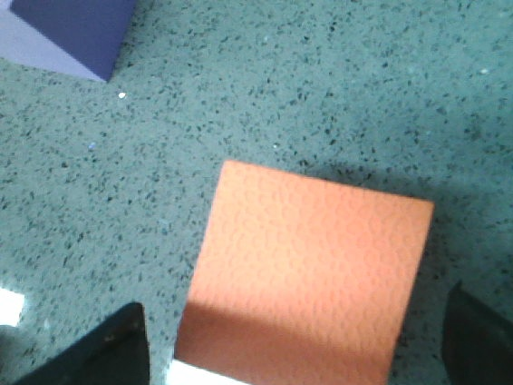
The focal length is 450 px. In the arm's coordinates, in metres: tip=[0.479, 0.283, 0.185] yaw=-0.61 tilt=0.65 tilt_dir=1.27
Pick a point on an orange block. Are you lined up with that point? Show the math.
Orange block: at (306, 267)
Where the gripper would land if it went straight down: (299, 330)
Offset right in the picture ≈ 0.003 m
Offset up in the picture ≈ 0.017 m
Picture right, in the arm's axes = (cos(yaw), sin(yaw)) = (cos(-0.61), sin(-0.61)) = (0.820, -0.573)
Picture up, in the arm's axes = (-sin(yaw), cos(yaw)) = (0.573, 0.820)
Move = offset right * picture right + offset up * picture up = 0.003 * (0.820, -0.573) + 0.017 * (0.573, 0.820) = (0.012, 0.012) m
New position = tip + move = (0.479, 0.283) + (0.012, 0.012) = (0.491, 0.295) m
Length of the move = sqrt(0.012^2 + 0.012^2) = 0.017 m
Lined up (within 0.02 m)? 0.017 < 0.02, so yes
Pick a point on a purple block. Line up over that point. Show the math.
Purple block: at (69, 36)
Where the gripper would land if it went straight down: (299, 330)
Offset right in the picture ≈ -0.096 m
Offset up in the picture ≈ 0.117 m
Picture right, in the arm's axes = (cos(yaw), sin(yaw)) = (cos(-0.61), sin(-0.61)) = (0.820, -0.573)
Picture up, in the arm's axes = (-sin(yaw), cos(yaw)) = (0.573, 0.820)
Move = offset right * picture right + offset up * picture up = -0.096 * (0.820, -0.573) + 0.117 * (0.573, 0.820) = (-0.012, 0.151) m
New position = tip + move = (0.479, 0.283) + (-0.012, 0.151) = (0.467, 0.434) m
Length of the move = sqrt((-0.012)^2 + 0.151^2) = 0.151 m
Lined up already (within 0.02 m)? 0.151 >= 0.02, so no
